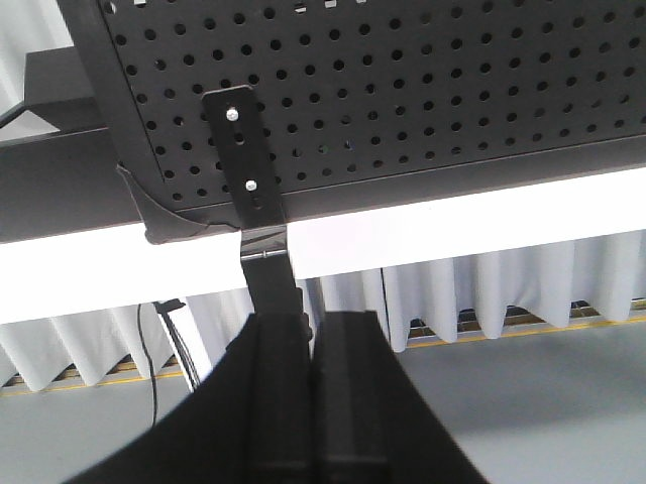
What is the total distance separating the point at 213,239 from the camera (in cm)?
33.7

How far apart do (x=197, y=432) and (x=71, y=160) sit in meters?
0.315

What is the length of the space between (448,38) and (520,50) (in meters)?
0.041

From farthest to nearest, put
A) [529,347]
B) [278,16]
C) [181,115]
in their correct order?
[529,347] → [181,115] → [278,16]

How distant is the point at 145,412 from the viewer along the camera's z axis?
128.3cm

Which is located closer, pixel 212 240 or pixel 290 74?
pixel 290 74

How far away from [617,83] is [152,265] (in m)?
0.305

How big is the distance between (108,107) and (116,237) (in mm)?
108

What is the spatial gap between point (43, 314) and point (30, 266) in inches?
1.46

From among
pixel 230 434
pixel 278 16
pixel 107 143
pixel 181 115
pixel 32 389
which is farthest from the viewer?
pixel 32 389

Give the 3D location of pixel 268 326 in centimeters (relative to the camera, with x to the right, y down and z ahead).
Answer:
(-0.9, 2.2, 10.5)

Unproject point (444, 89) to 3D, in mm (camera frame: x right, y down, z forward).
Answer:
(77, -77, 288)

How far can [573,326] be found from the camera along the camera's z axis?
1.301m

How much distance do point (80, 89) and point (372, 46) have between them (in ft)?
0.643

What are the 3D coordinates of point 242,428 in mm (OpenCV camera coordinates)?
(-10, 30, 73)

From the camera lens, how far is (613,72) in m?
0.284

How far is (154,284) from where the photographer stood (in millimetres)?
328

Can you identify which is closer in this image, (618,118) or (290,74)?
(290,74)

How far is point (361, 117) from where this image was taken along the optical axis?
0.296 meters

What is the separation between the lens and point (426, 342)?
1.329 meters

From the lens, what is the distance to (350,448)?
0.071 m

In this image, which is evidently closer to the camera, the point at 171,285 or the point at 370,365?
the point at 370,365

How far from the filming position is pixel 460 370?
1248mm
